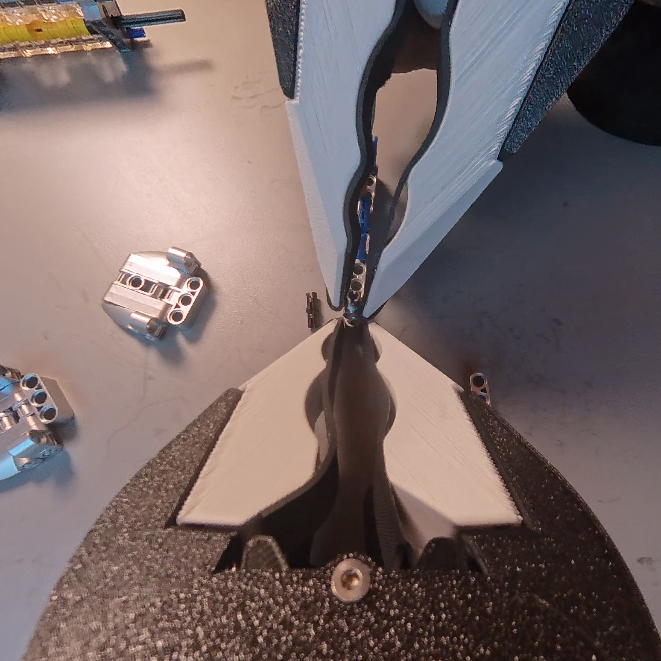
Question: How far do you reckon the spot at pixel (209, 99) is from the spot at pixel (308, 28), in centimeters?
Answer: ~13.4 cm

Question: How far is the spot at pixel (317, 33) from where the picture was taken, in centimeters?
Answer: ~9.7 cm

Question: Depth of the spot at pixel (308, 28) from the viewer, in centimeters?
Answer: ~9.7 cm

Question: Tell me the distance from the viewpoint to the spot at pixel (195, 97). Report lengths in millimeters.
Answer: ~209 mm

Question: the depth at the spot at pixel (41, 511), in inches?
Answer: ~5.4 in

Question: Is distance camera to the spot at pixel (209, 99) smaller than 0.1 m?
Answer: No

